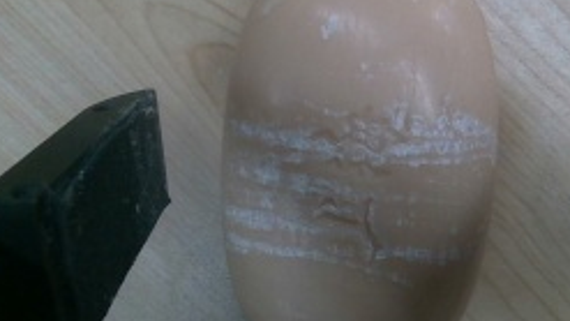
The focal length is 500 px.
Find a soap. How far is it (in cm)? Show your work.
Location: (361, 116)
Opposite edges: (222, 161), (495, 161)
Span in pixels = 495 - 222 = 273 px
Real span ≈ 5.6 cm
Distance from the camera = focal length * real span / span in pixels = 500 * 5.6 / 273 = 10.3 cm
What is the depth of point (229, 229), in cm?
10.4
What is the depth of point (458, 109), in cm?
9.7
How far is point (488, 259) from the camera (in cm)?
12.4
